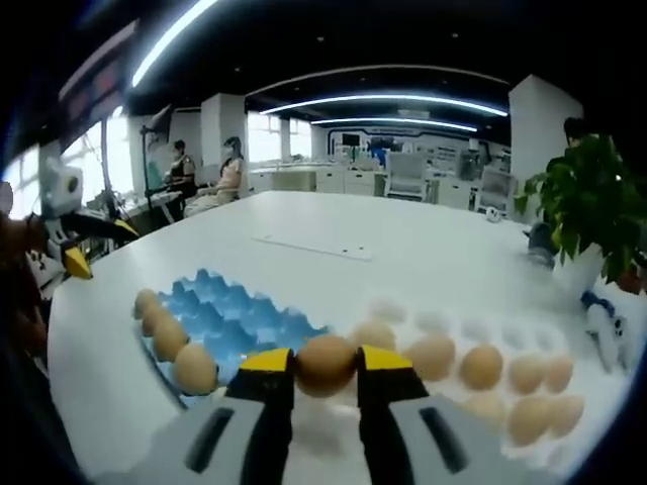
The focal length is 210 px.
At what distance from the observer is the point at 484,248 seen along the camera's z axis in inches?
15.84

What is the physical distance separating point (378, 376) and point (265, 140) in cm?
597.7

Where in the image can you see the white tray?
[475,328]

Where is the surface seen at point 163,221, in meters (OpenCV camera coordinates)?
(-1.614, -0.280, 1.634)

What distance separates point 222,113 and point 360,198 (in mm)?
3902

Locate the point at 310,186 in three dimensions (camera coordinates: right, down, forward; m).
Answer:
(-0.251, -1.033, 3.334)

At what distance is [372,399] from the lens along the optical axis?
0.061 meters

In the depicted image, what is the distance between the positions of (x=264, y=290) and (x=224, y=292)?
60 mm

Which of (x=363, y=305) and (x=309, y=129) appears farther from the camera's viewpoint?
(x=309, y=129)

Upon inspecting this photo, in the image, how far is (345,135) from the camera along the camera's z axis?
15.714 ft

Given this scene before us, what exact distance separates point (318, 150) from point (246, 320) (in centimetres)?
634.5

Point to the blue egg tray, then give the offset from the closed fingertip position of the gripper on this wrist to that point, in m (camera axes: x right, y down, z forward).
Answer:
(238,325), offset (-0.096, 0.018, 0.055)

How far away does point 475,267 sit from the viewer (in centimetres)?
32.7

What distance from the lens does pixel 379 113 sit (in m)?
4.986

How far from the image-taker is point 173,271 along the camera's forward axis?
0.334m

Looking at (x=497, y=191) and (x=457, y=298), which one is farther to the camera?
(x=497, y=191)

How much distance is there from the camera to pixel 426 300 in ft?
0.843

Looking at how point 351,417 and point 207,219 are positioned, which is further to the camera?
point 207,219

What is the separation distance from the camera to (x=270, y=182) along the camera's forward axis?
9.664ft
